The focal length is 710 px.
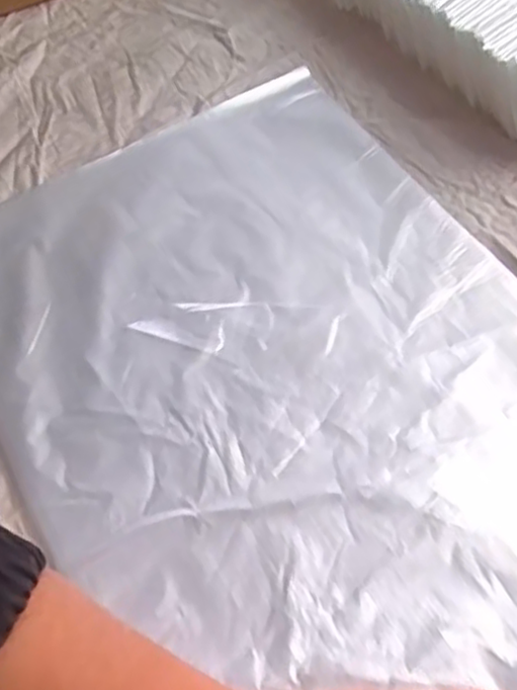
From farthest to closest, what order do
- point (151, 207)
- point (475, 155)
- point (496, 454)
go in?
point (475, 155)
point (151, 207)
point (496, 454)

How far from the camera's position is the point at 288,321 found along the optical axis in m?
0.407

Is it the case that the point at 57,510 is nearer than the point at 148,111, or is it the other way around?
the point at 57,510

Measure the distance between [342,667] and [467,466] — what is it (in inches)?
4.47

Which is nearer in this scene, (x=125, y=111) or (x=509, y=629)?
(x=509, y=629)

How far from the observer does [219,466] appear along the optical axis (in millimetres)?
367

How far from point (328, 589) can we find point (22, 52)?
41.0 centimetres

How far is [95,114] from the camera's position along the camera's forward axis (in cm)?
46.7

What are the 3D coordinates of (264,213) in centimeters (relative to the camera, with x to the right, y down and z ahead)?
(0.3, -8.3, 43.7)

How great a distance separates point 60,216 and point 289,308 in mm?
152

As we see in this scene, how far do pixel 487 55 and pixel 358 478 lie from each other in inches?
11.44

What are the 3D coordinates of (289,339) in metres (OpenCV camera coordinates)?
(0.017, -0.005, 0.403)

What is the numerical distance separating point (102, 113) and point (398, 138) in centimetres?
20.7

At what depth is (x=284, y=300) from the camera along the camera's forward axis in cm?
41.2

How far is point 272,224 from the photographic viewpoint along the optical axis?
0.435m

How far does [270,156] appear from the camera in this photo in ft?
1.500

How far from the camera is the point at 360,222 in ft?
1.440

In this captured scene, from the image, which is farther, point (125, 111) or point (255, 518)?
point (125, 111)

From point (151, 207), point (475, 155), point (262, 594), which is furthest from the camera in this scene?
point (475, 155)

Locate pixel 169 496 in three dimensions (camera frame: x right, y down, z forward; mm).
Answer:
(-44, 72, 357)

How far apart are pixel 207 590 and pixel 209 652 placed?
25 millimetres

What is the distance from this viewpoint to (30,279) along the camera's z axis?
1.328 feet

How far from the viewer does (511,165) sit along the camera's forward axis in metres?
0.478
